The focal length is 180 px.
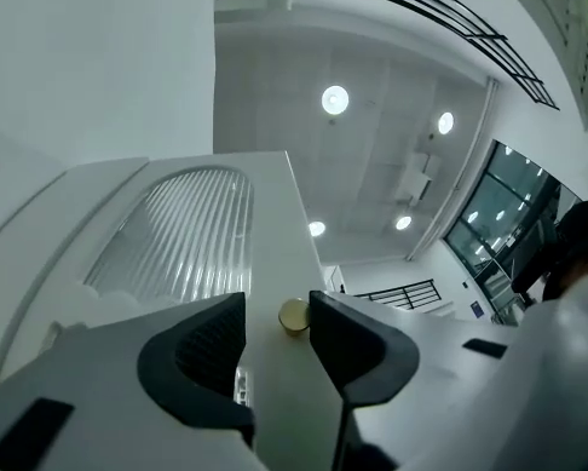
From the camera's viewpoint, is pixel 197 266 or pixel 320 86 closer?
pixel 197 266

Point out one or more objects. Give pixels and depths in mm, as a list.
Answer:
- gold knob (293, 317): 107 mm

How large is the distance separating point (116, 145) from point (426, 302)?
23.396 feet

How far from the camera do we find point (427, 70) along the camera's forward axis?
313.0 cm

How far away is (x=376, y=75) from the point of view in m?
3.318

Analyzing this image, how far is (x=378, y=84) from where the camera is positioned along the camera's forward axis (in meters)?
3.463

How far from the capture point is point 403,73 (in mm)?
3241

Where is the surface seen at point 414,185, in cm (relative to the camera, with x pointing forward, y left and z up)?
(472.4, -351.6, 132.3)

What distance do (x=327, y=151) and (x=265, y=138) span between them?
1.733 meters

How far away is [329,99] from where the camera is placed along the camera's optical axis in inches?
113.40

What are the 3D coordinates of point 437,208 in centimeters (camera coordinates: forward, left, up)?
(578.3, -522.2, 78.9)

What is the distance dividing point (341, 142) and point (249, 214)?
5.169 m

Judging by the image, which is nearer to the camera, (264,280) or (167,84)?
(264,280)

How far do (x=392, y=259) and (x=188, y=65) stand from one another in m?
7.748

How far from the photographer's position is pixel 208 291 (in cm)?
13.0

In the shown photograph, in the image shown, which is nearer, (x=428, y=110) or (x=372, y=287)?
(x=428, y=110)

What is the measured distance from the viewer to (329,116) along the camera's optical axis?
4.020m

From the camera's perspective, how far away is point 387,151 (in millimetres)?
4701
